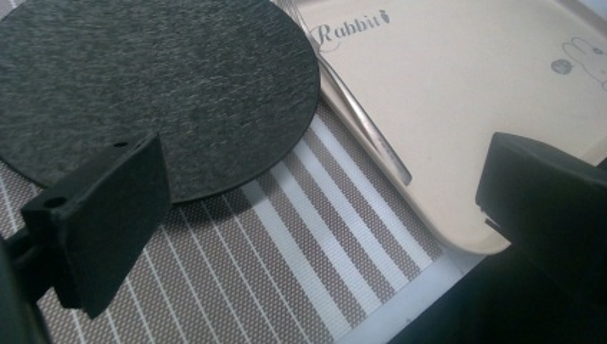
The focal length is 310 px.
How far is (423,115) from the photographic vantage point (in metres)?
0.249

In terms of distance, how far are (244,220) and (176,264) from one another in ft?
0.143

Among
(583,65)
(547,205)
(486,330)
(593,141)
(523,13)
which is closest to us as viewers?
(547,205)

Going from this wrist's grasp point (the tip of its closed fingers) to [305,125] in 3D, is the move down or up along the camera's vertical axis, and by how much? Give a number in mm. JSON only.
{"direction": "up", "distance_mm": 25}

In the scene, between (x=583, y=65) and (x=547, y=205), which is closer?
(x=547, y=205)

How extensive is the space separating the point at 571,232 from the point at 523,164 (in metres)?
0.018

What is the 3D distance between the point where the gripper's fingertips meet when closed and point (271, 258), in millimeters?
92

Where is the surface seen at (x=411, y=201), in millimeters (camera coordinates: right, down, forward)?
(71, 19, 205)

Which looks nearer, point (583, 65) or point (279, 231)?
point (279, 231)

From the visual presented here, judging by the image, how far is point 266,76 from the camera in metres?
0.224

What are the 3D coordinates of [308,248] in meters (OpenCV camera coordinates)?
(0.003, 0.045, 0.185)

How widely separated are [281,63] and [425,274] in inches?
6.86

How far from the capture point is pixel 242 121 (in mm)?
204

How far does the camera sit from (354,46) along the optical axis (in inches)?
10.87

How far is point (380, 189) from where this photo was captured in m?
0.214

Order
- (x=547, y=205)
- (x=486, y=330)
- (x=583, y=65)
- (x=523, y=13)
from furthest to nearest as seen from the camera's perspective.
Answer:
(x=523, y=13) > (x=583, y=65) > (x=486, y=330) > (x=547, y=205)

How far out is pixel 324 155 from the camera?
0.718 ft

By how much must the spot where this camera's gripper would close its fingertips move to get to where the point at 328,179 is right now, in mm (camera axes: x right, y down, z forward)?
(12, 10, 102)

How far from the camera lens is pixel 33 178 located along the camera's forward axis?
0.157 m

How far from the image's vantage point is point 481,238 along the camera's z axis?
20.7cm

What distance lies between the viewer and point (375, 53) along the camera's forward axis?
276 millimetres

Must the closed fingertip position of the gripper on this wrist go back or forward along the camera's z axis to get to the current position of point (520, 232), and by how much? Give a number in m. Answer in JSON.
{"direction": "back", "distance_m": 0.032}

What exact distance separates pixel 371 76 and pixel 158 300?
221mm

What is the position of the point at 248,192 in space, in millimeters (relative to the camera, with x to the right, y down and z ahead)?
(-35, 13, 195)

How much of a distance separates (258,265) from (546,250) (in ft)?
0.448

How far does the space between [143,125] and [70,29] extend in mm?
95

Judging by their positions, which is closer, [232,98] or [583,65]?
[232,98]
